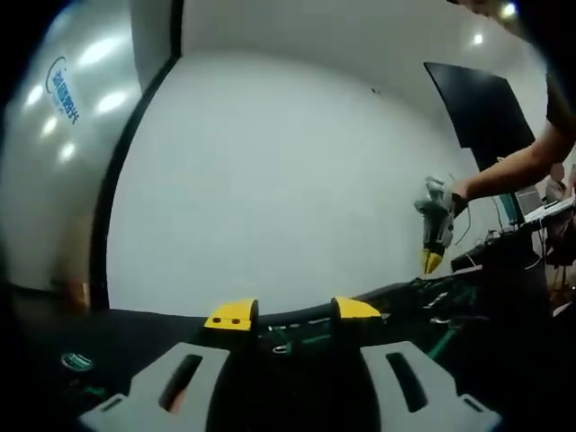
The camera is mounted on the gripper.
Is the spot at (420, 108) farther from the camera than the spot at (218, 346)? Yes.
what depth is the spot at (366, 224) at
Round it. 85 centimetres.
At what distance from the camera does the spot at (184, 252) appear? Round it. 57 centimetres.
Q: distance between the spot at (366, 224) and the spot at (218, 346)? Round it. 87 centimetres.
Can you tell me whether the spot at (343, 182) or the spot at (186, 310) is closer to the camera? The spot at (186, 310).
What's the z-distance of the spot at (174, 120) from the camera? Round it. 70 centimetres.
